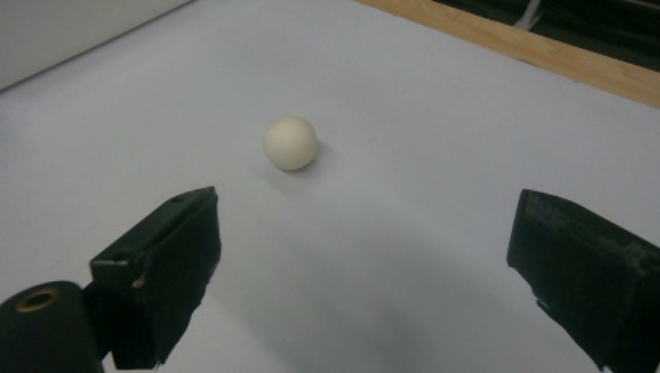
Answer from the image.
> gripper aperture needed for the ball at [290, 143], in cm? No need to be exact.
Around 4 cm
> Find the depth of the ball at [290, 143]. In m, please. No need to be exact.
Around 0.23 m
